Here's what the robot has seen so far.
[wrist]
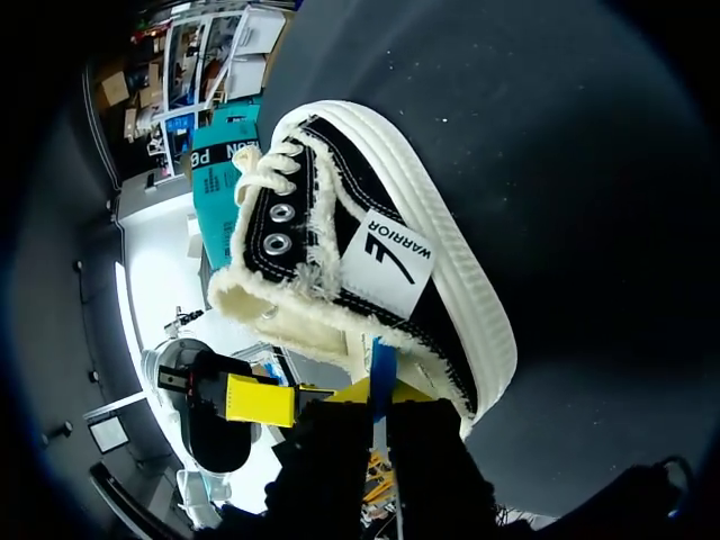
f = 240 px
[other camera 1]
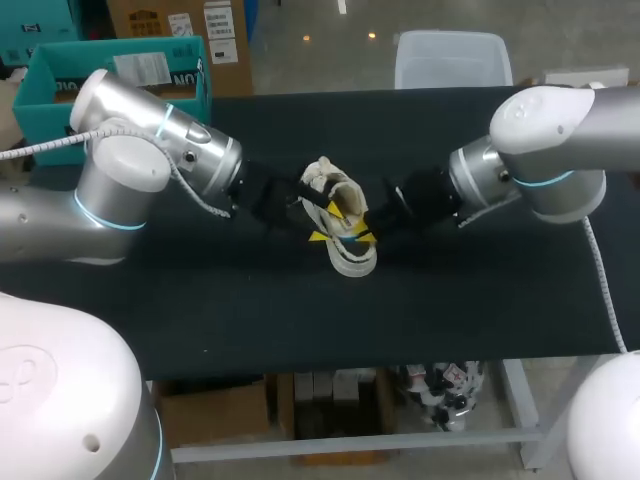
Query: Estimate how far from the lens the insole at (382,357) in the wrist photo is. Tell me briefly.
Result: 8.7 cm.
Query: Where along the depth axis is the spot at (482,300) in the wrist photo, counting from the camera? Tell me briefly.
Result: Approximately 10.2 cm.
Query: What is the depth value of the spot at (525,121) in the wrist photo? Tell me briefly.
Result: 6.8 cm, roughly.
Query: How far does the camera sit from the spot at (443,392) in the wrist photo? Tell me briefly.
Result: Depth: 9.0 cm.
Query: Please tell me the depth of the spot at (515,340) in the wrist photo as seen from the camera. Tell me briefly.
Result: I'd estimate 10.6 cm.
